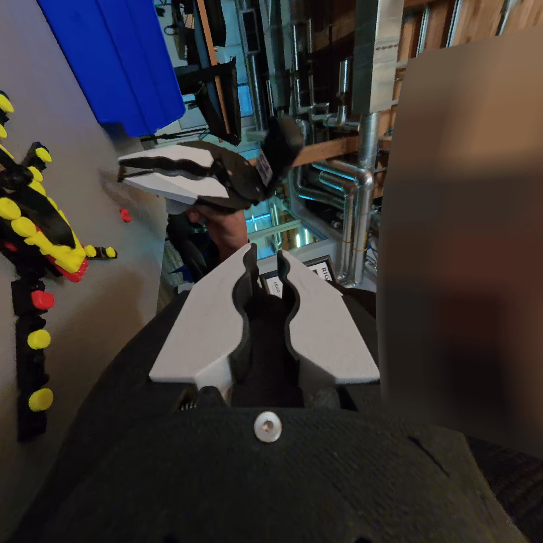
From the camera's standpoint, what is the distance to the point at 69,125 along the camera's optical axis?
200 mm

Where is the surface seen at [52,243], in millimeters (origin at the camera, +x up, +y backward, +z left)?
(13, -105, 100)

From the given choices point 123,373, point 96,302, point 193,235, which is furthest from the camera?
point 193,235

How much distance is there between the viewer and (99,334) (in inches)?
5.86

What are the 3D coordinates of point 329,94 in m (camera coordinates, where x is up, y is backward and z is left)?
(2.807, -3.624, -0.925)

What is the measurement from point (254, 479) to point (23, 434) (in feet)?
0.322

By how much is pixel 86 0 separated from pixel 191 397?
369 mm

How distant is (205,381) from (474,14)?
11.285 ft

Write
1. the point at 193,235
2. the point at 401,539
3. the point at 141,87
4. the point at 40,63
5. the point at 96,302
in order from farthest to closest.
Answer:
the point at 193,235, the point at 141,87, the point at 40,63, the point at 96,302, the point at 401,539

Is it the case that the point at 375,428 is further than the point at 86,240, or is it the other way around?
the point at 86,240

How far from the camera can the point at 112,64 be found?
0.807 ft

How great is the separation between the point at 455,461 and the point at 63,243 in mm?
160

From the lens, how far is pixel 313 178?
12.688 feet

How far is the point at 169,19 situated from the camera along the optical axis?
3550 millimetres

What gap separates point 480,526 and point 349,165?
308.0 centimetres

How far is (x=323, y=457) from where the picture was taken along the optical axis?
1.80 inches

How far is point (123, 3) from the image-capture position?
0.224m

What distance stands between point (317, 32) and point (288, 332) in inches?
201.16

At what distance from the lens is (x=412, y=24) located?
2.433 m

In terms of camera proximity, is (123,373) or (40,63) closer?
(123,373)

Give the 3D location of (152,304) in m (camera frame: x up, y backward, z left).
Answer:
(-0.037, -0.254, 0.132)

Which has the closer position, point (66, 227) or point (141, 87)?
point (66, 227)

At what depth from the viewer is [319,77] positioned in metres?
3.712
